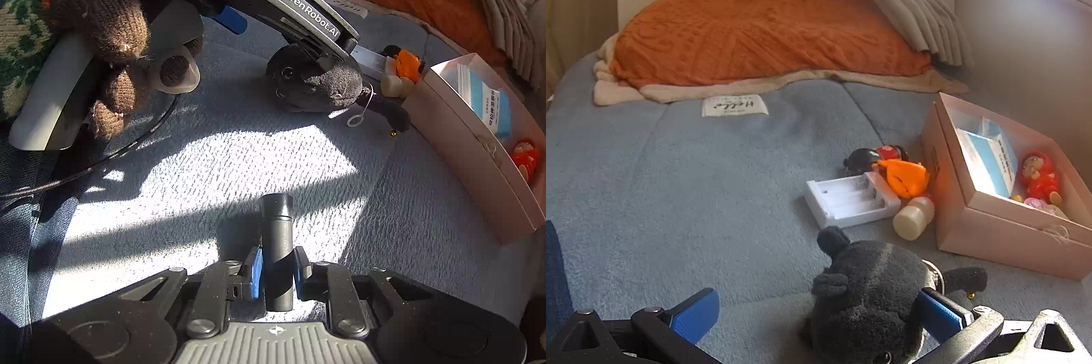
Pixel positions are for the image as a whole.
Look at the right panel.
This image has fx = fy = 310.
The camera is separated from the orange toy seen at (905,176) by 26.2 centimeters.
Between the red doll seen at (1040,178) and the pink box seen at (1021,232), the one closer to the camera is the pink box.
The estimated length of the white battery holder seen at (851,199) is 7.8 centimeters.
